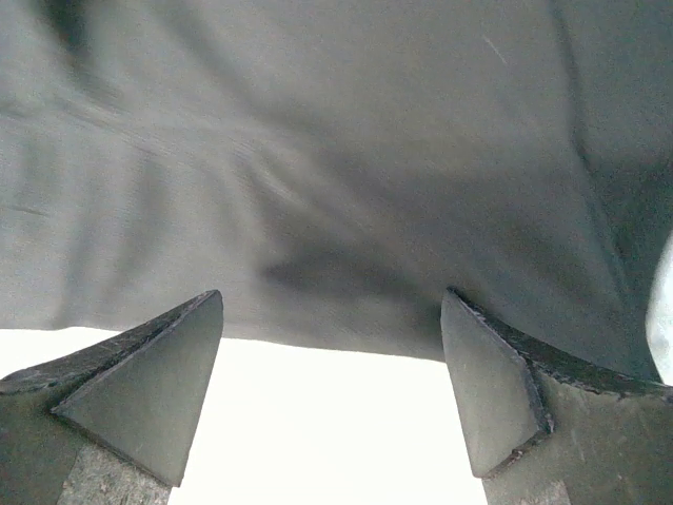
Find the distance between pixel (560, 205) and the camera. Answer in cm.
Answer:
13.2 centimetres
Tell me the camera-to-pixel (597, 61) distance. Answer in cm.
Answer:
11.2 centimetres
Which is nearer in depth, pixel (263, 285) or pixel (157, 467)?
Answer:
pixel (157, 467)
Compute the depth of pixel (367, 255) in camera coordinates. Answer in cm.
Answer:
15.7 centimetres
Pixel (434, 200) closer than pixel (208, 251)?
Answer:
yep
